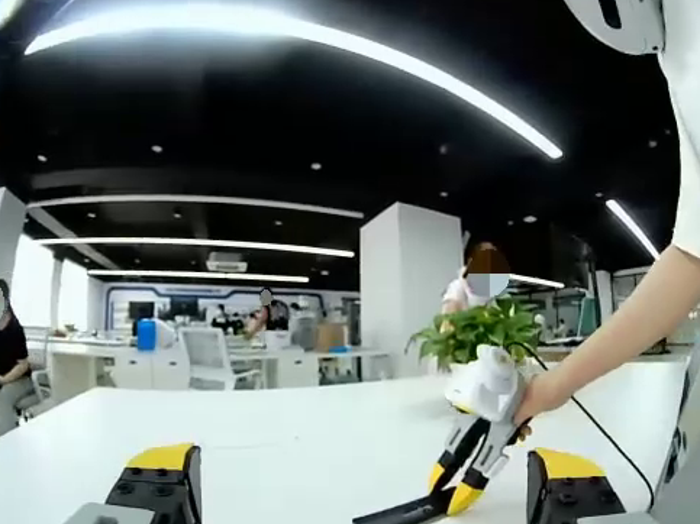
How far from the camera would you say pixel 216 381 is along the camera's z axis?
188.3 cm

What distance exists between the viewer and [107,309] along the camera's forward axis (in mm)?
4199

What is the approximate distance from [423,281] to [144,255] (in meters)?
4.644

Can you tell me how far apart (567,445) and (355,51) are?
198.8cm

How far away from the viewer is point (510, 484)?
301mm

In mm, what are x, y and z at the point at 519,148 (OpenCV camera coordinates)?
(1521, -1096, 2370)

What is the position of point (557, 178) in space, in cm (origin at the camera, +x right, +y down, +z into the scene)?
(215.3, -95.8, 262.1)

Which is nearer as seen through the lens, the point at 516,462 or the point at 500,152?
the point at 516,462

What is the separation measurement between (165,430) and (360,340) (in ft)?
11.391

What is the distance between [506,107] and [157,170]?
10.059 ft

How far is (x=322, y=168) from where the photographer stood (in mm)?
2891

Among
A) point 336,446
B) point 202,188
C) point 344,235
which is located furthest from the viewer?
point 344,235

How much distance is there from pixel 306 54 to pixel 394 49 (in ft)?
1.844

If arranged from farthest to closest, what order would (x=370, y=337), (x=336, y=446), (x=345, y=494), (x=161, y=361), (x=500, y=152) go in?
(x=370, y=337)
(x=500, y=152)
(x=161, y=361)
(x=336, y=446)
(x=345, y=494)

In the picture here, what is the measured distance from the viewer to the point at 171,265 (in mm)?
4801

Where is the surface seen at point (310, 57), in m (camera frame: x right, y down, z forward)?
(-0.271, -1.350, 1.666)

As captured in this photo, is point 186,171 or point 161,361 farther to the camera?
point 186,171

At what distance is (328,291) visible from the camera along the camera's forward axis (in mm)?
4973

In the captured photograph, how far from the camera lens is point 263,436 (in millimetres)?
564

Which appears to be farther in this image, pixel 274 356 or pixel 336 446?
pixel 274 356

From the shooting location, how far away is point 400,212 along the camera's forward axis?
11.006ft

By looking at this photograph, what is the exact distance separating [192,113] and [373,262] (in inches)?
102.02

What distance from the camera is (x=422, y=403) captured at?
84.2 centimetres
